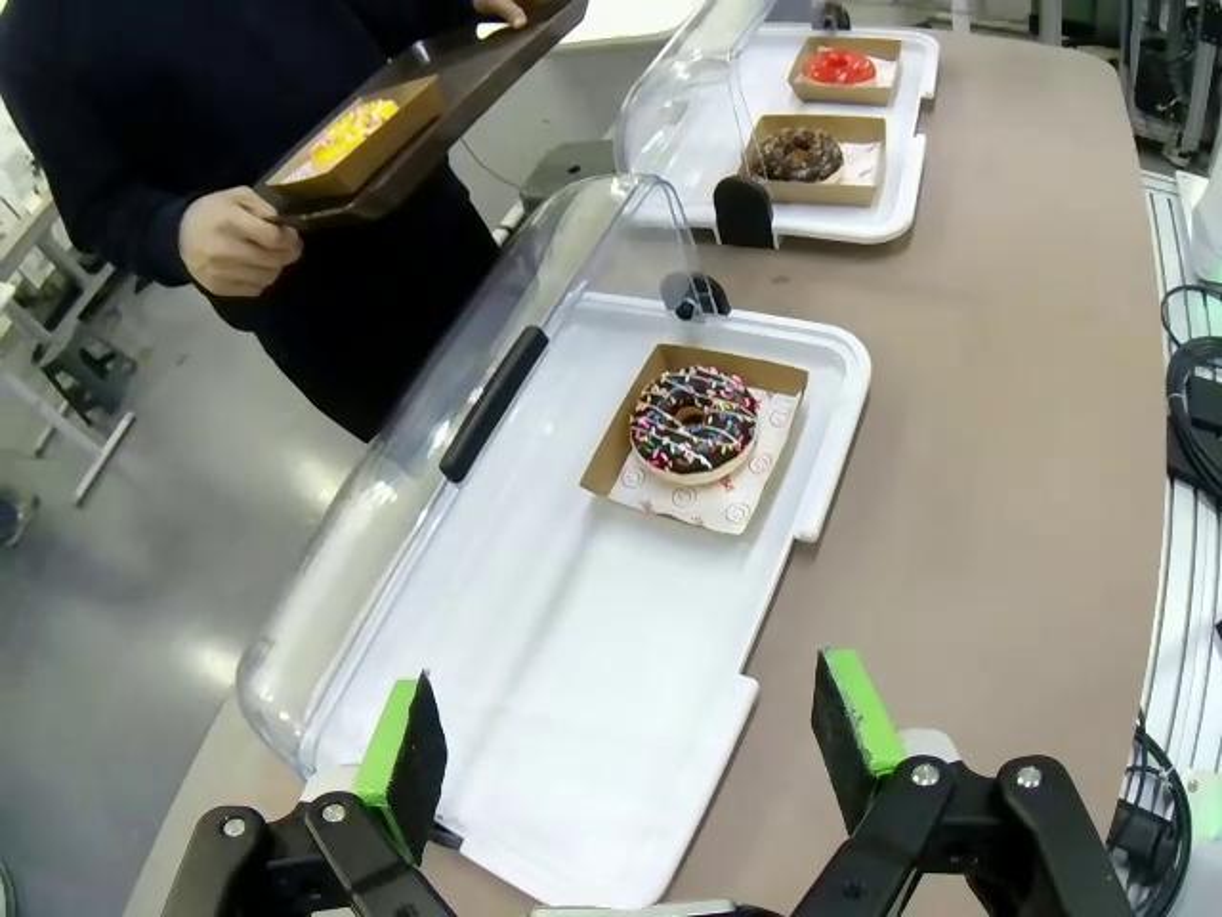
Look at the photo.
### Does the sprinkled donut located at (694, 415) stretch wider than 4.8 centimetres?
Yes

### Not the pixel distance, the real one: how far is the brown cardboard box located at (417, 96) from the sprinkled donut located at (694, 415) in cm? Tell me briefly.
They're about 35.9 centimetres apart.

### How far is the sprinkled donut located at (694, 415) from where the picture was taken in cm? Tell me briefly.
That's 51.4 centimetres.

